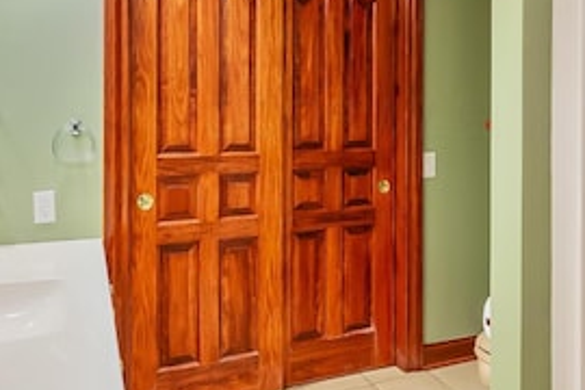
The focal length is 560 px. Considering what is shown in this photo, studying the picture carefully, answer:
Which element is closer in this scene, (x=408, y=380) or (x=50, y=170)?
(x=50, y=170)

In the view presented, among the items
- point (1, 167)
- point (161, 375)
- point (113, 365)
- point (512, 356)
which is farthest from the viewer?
point (161, 375)

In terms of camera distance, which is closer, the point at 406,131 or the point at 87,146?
the point at 87,146

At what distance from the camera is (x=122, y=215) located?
2.38 meters

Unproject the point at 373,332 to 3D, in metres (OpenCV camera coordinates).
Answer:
(0.42, 0.67, 2.92)

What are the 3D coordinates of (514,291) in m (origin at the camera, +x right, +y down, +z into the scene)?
(0.61, 0.25, 1.53)

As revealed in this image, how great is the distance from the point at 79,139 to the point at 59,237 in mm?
379

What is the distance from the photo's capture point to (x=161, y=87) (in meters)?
2.41

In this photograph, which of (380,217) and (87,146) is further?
(380,217)

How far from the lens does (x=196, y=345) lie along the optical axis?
104 inches

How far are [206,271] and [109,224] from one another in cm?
49

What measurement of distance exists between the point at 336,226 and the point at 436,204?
1.75ft

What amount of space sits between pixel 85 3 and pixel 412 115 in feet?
5.06

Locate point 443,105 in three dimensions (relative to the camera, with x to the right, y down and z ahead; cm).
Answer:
(78, -47, 278)

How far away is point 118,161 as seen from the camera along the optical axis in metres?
2.33

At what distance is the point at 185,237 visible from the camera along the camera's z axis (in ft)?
8.35

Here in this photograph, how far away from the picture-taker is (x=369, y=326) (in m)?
2.92

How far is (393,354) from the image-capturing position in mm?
2964

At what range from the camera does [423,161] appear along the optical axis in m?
2.78

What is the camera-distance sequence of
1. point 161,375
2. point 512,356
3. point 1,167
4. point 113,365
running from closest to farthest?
1. point 113,365
2. point 512,356
3. point 1,167
4. point 161,375

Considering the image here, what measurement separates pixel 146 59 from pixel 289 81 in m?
0.63

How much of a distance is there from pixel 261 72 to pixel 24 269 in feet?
3.94

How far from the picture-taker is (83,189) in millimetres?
2301
